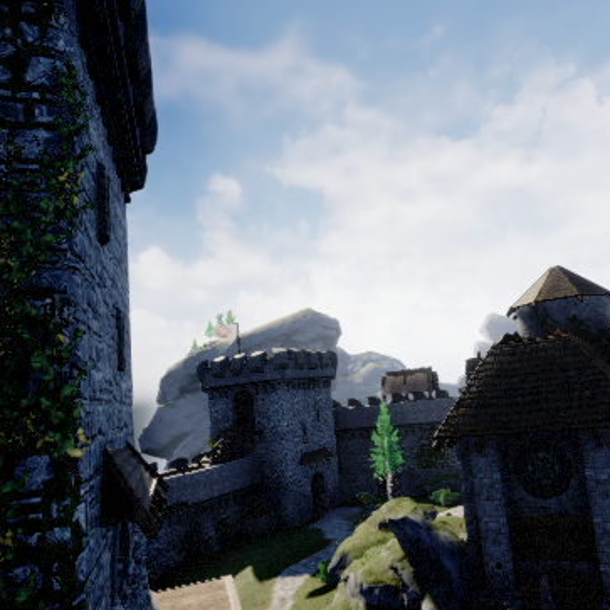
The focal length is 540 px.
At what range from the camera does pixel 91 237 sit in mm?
10865

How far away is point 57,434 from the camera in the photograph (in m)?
8.39

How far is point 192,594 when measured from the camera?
19421 millimetres

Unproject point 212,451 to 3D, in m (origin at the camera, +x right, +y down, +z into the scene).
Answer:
(-8.42, 14.21, 54.28)

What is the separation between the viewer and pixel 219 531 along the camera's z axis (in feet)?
166

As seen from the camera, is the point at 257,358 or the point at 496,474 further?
the point at 257,358

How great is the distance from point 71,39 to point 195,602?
1669 cm

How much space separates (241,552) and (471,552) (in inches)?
1267

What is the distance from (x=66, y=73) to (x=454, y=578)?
18350 millimetres

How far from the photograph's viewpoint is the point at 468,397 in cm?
1938

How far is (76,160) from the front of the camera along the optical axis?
931 centimetres

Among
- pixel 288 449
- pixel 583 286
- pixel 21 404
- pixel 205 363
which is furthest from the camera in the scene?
pixel 205 363

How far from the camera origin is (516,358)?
1927 centimetres

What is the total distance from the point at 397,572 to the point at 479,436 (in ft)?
20.7

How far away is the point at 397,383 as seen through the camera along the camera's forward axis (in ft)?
212

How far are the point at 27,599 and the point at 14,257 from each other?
475 cm

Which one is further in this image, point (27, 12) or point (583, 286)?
point (583, 286)

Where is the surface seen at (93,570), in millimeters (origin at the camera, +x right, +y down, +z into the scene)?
(-3283, 4268, 9300)

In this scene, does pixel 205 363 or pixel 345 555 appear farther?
pixel 205 363

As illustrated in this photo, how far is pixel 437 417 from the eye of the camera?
197 feet

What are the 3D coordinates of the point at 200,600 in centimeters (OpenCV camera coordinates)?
(-326, 981, 1861)

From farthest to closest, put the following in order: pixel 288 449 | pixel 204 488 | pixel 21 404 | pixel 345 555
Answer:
pixel 288 449 > pixel 204 488 > pixel 345 555 > pixel 21 404

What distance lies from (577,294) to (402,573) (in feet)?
58.2
